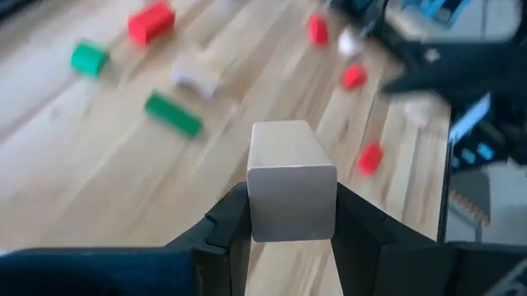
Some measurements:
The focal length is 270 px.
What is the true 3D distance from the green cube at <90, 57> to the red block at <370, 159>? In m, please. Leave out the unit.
0.456

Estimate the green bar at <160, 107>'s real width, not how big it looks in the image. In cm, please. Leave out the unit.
2.8

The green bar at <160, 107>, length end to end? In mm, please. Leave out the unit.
75

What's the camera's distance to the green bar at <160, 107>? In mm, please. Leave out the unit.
343

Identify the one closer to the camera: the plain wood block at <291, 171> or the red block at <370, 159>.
plain wood block

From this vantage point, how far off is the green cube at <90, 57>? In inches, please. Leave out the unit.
12.6

